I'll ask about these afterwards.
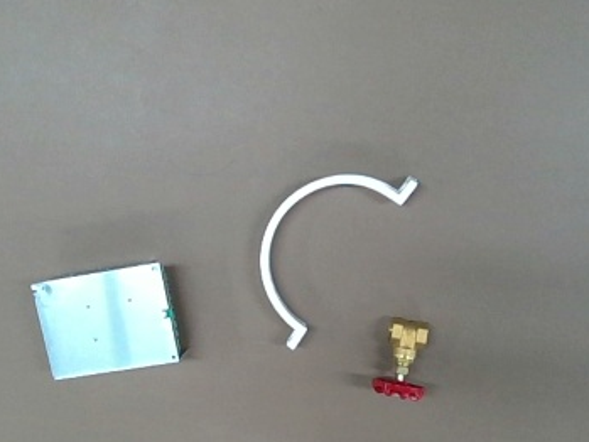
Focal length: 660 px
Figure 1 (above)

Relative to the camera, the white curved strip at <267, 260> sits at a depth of 63 centimeters.
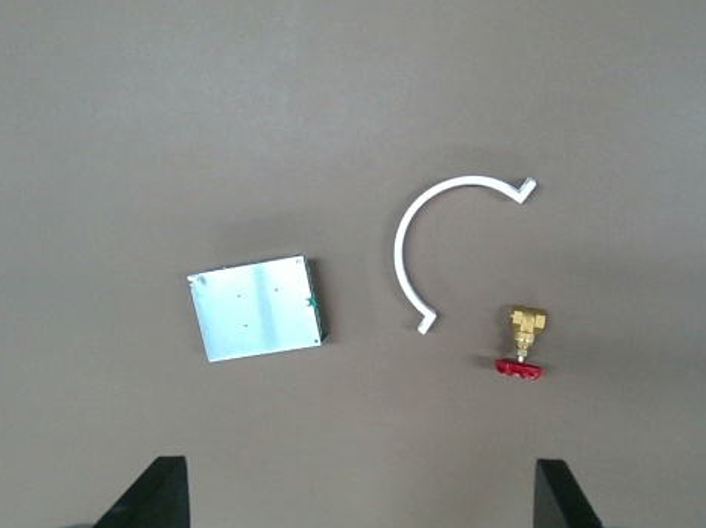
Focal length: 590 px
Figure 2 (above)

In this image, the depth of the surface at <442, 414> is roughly 66 centimeters.
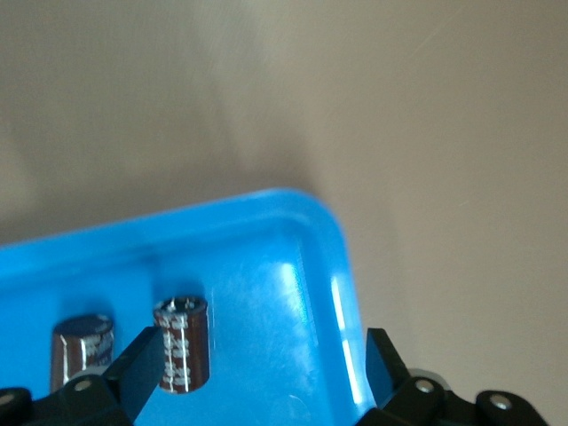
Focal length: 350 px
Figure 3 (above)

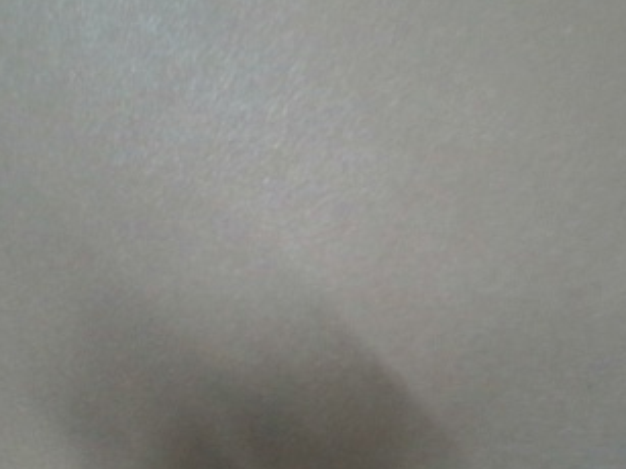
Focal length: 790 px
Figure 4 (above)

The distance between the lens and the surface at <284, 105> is 16 centimeters.
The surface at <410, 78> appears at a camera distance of 16 centimeters.
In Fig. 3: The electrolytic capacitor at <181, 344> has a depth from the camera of 18 centimeters.
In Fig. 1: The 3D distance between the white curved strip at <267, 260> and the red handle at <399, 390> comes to 17 centimeters.
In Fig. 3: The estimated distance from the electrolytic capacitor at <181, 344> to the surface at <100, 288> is 6 centimeters.
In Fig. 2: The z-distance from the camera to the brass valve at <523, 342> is 61 centimeters.
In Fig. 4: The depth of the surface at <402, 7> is 16 centimeters.
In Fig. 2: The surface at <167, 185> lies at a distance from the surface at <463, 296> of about 35 centimeters.
